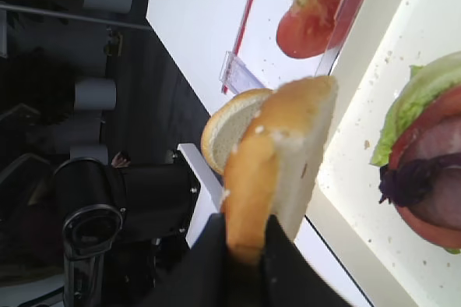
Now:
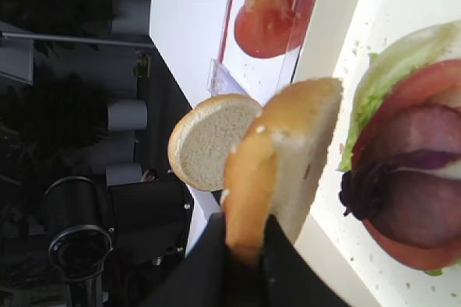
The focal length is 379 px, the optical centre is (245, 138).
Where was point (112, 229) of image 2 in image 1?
[123, 209]
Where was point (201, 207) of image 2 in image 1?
[208, 191]
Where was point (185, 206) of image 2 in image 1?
[192, 190]
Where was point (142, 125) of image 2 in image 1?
[111, 105]
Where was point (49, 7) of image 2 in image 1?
out of view
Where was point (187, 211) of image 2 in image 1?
[193, 194]
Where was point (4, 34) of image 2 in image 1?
out of view
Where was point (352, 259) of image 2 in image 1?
[370, 240]
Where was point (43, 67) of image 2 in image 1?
[10, 39]
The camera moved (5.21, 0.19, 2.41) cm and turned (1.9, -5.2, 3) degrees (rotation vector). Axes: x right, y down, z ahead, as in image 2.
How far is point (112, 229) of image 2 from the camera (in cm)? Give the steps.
Match in image 1: (123, 209)
Lens distortion: small
Without the rotation = (123, 209) rotated by (-1.9, 5.2, -3) degrees = (163, 226)
Disparity in x = 163 - 112 = 51 px
Pixels from centre = 163 - 245 = -82 px
Depth = (focal length * move right - pixels from centre * move ahead) / disparity = (379 * 5.21 - (-82) * 2.41) / 51 = (1974.59 - (-197.62)) / 51 = 2172.21 / 51 = 42.6 cm
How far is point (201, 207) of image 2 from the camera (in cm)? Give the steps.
Match in image 1: (208, 191)
Lens distortion: small
Without the rotation = (208, 191) rotated by (-1.9, 5.2, -3) degrees = (246, 205)
Disparity in x = 246 - 201 = 45 px
Pixels from centre = 246 - 245 = 1 px
Depth = (focal length * move right - pixels from centre * move ahead) / disparity = (379 * 5.21 - 1 * 2.41) / 45 = (1974.59 - 2.41) / 45 = 1972.18 / 45 = 43.8 cm
